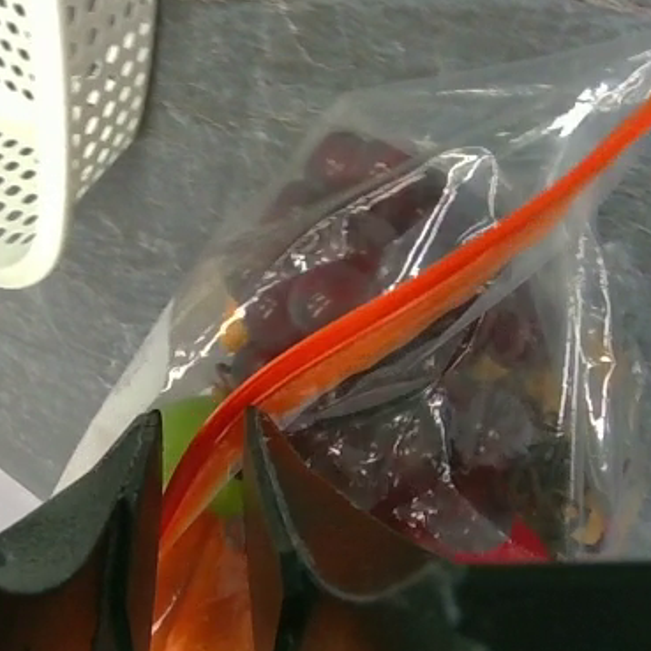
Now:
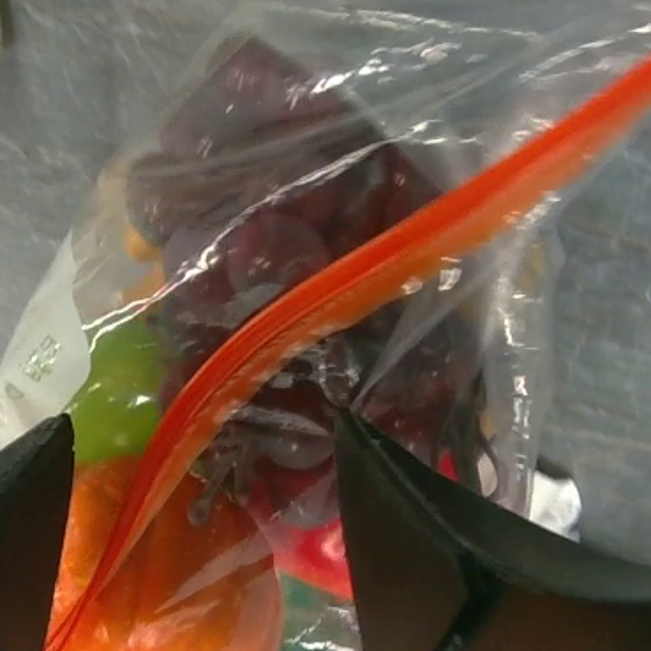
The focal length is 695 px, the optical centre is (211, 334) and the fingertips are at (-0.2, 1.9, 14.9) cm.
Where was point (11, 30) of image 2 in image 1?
[146, 124]
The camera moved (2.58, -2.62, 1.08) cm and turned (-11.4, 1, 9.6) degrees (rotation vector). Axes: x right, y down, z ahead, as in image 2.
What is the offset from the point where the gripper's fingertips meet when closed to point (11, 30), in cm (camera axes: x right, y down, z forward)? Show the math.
Same point in image 1: (146, 124)
Lens distortion: small
Without the rotation = (146, 124) rotated by (11.4, -1, -9.6) degrees = (78, -22)
Disparity in x = 78 - 11 = 67 px
Pixels from centre = 78 - 211 = -133 px
Depth = (focal length * move right - pixels from centre * move ahead) / disparity = (695 * 2.58 - (-133) * 1.08) / 67 = (1793.1 - (-143.64)) / 67 = 1936.74 / 67 = 28.9 cm
Right of the camera ~ -8.4 cm
Down from the camera ~ -12.7 cm
From the fingertips = (right, down, depth) - fingertips = (-8.4, -12.7, 28.9) - (-0.2, 1.9, 14.9) = (-8.2, -14.6, 14.0) cm
If I closed now, would that point be between the fingertips? no
